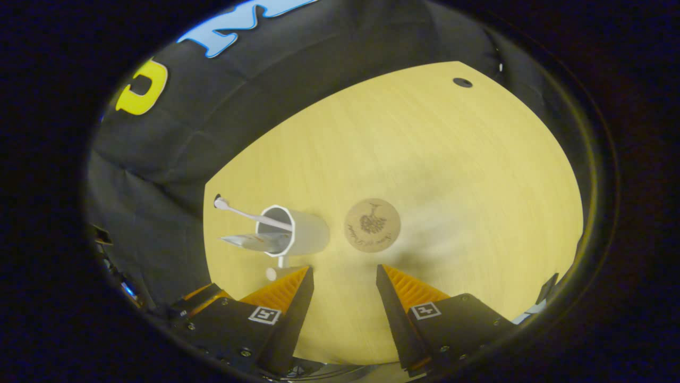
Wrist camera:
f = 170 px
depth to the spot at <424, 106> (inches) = 11.6
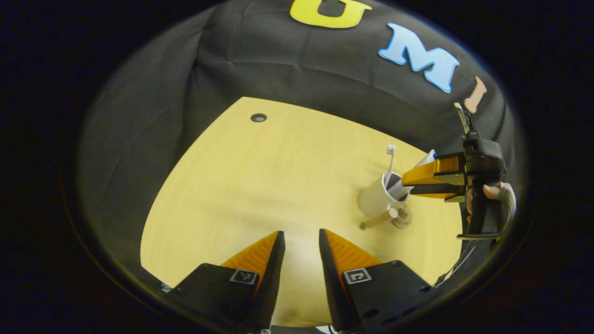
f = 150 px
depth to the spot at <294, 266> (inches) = 9.2
